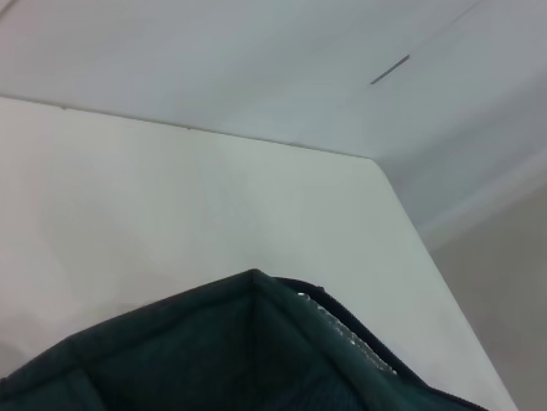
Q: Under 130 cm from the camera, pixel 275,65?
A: yes
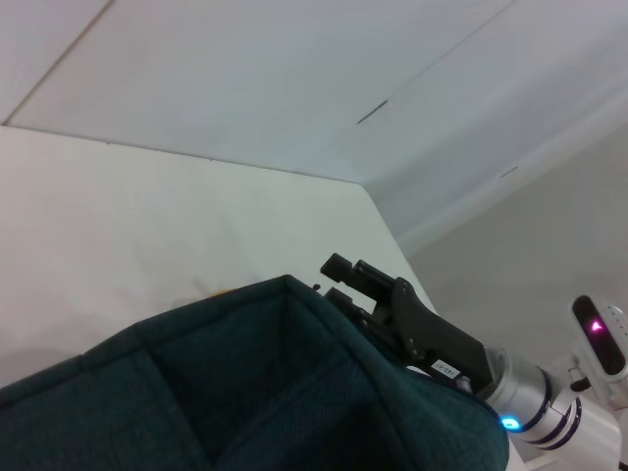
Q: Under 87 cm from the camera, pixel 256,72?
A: yes
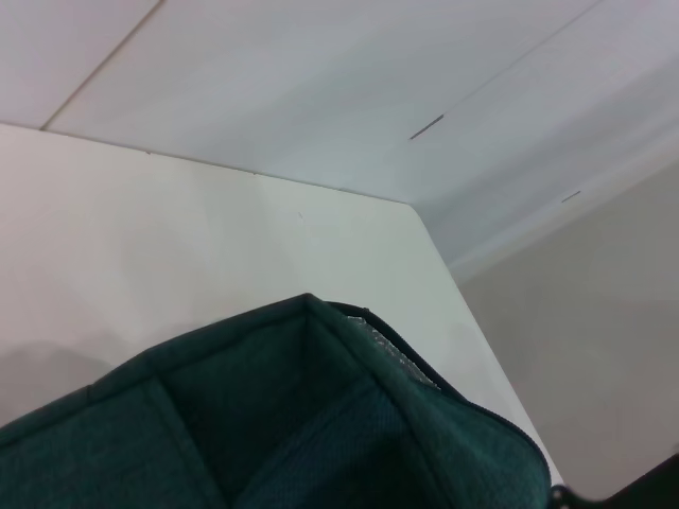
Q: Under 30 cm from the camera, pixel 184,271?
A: no
